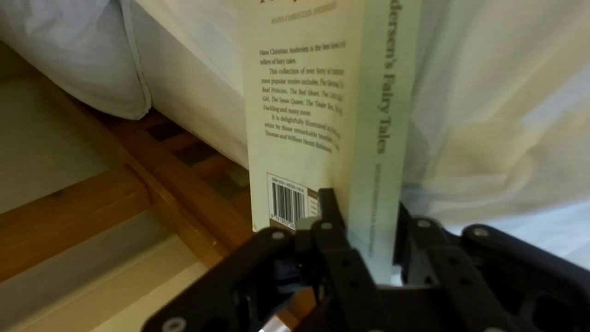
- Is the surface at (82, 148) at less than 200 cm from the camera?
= Yes.
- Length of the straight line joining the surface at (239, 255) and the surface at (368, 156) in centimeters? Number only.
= 5.7
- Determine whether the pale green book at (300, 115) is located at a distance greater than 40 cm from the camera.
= No.
